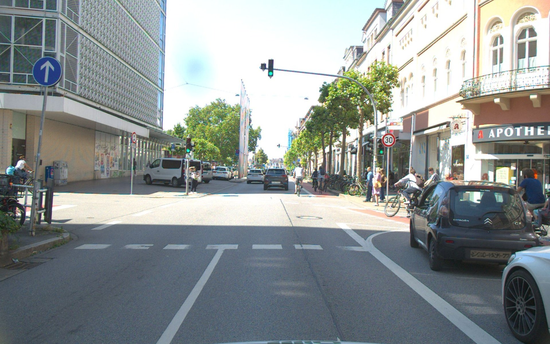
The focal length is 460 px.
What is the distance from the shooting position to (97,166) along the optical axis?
118 feet

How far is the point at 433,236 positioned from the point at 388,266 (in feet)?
3.48

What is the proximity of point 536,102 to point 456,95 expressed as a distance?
6.08m

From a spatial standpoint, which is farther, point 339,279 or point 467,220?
point 467,220

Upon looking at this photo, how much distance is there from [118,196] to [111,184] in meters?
9.36

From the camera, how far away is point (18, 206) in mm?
9614

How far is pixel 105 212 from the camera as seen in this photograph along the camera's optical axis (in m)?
15.3

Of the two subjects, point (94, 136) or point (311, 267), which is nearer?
point (311, 267)

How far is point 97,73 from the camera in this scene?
33.0 meters

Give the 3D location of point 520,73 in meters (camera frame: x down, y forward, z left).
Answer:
(-4.26, 21.72, -11.32)

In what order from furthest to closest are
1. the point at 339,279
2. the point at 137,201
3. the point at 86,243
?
the point at 137,201 → the point at 86,243 → the point at 339,279

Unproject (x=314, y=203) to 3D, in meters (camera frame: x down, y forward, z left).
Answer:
(1.47, 20.60, -1.56)

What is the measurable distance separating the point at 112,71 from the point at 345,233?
29.9 m

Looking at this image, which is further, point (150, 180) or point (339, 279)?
point (150, 180)

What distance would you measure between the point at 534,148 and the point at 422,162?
25.9ft

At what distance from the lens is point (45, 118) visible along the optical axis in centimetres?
2758

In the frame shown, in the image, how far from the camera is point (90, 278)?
21.6ft

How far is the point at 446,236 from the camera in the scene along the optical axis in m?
7.24

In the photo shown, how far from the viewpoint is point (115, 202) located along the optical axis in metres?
19.2

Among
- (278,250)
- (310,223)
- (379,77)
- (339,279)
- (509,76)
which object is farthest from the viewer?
(379,77)

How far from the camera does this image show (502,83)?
73.2ft

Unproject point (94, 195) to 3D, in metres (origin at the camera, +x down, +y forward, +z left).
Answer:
(1.26, 23.52, 9.40)

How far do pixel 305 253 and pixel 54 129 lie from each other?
2510 cm
